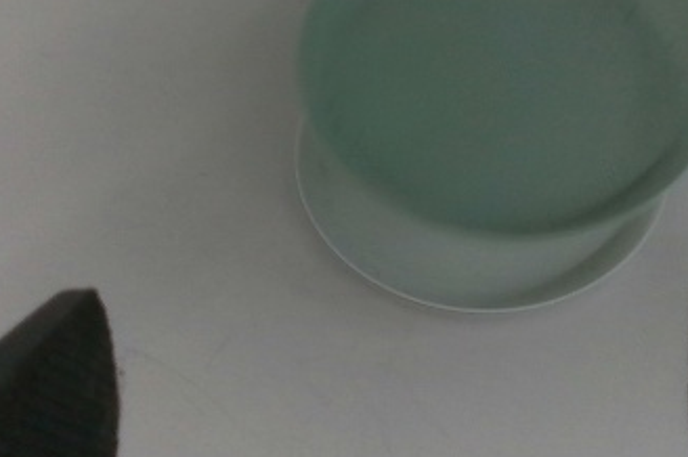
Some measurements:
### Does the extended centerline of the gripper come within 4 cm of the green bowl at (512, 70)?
No

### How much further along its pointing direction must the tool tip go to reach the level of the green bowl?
About 32.2 cm

